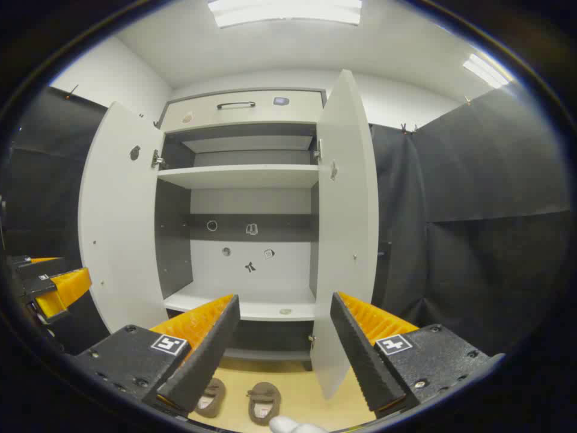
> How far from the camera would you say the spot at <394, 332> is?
0.080 m
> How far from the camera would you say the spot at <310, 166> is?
0.483 m
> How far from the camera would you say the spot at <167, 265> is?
0.519 m
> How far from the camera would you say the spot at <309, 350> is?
0.498 m
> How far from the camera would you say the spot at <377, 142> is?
1.064 m
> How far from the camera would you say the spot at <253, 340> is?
0.562 m
